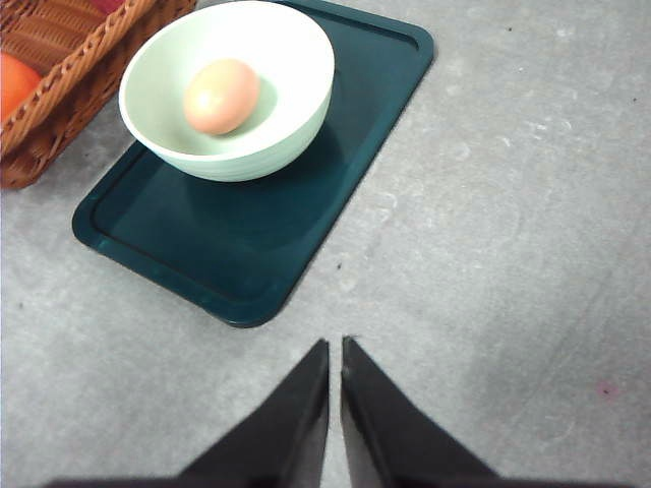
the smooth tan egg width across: 54 mm
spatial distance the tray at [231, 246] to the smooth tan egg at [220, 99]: 96 mm
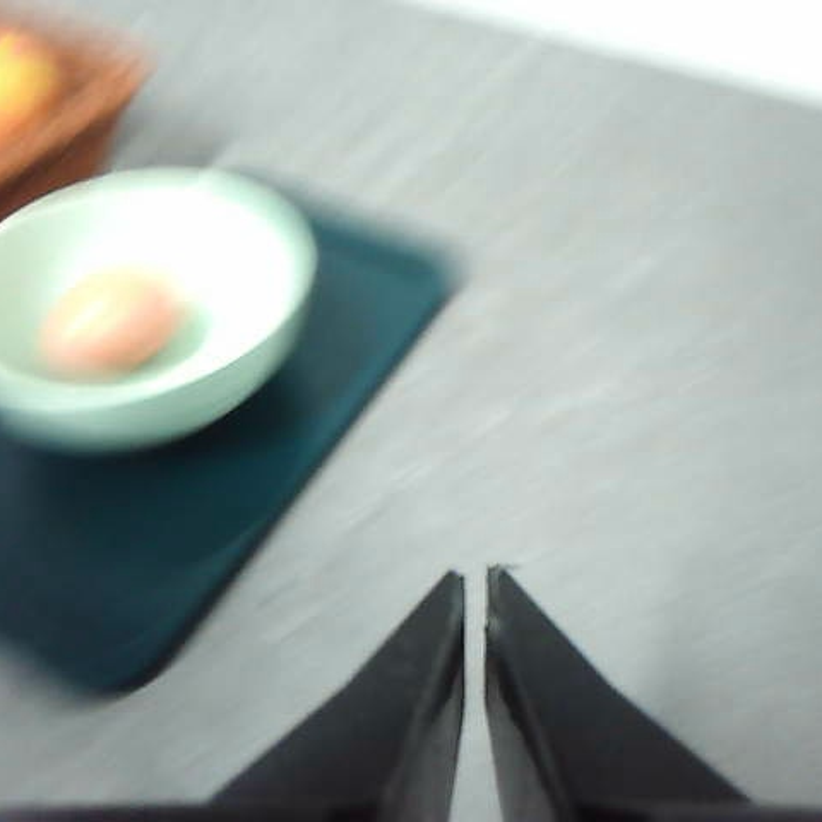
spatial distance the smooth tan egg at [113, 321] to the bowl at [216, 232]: 64 mm
